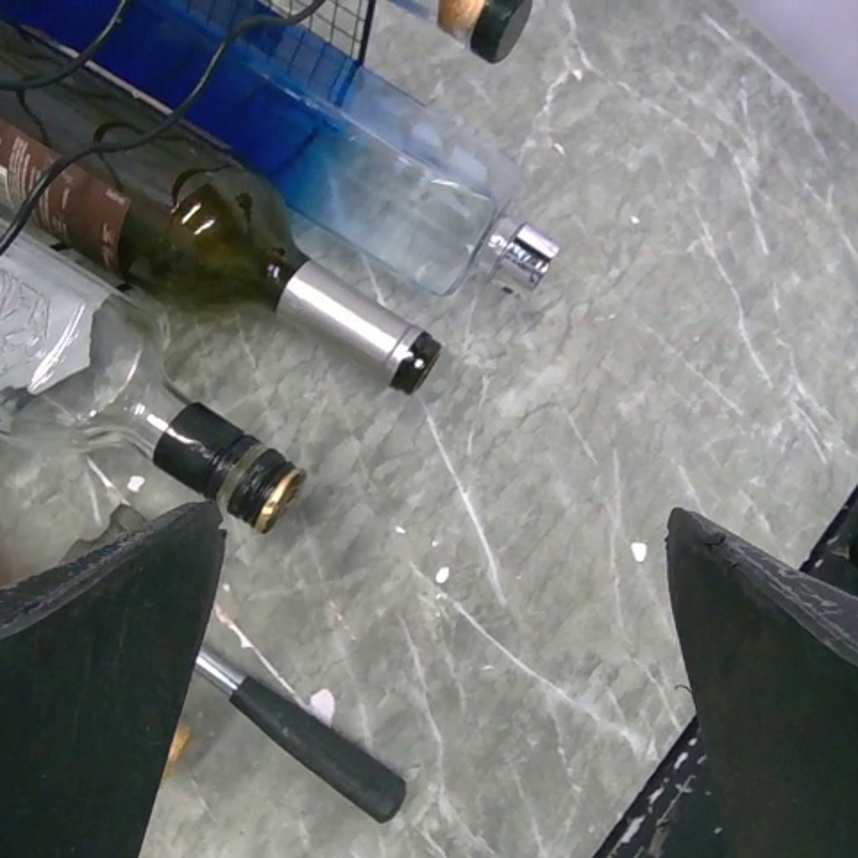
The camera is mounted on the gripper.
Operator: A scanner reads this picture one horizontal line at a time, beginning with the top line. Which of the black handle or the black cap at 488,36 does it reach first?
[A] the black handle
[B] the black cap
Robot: B
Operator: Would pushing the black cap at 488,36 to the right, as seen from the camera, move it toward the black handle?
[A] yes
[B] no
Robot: B
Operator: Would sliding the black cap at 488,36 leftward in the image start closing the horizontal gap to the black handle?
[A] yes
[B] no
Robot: A
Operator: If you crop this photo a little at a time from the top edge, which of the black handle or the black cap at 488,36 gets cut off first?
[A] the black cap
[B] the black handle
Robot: A
